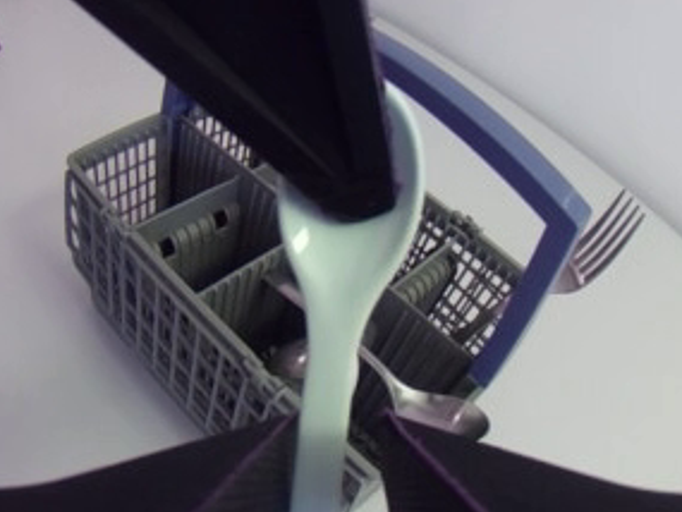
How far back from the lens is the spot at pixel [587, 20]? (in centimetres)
Around 59.9 centimetres.
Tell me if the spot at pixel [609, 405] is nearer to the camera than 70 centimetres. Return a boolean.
true
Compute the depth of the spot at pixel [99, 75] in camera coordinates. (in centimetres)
The depth is 51.8 centimetres.
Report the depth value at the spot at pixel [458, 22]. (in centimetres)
Somewhere near 73.0 centimetres.
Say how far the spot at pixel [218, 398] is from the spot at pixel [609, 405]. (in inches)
Just about 12.2 inches.
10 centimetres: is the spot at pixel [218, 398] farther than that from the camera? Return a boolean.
true
